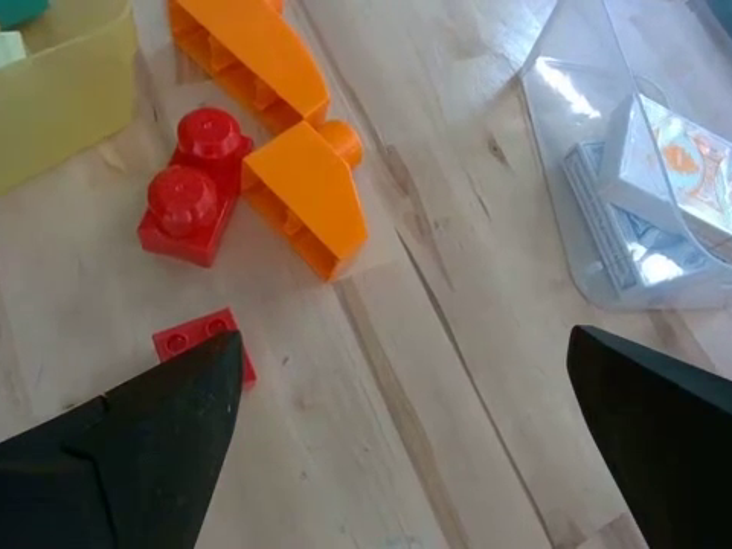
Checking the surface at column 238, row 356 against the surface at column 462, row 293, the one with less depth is the surface at column 238, row 356.
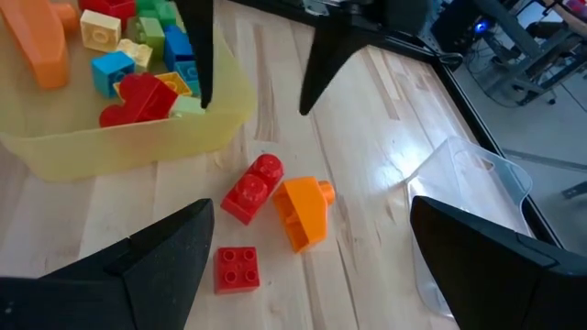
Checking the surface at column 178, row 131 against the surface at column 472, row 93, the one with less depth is the surface at column 178, row 131.
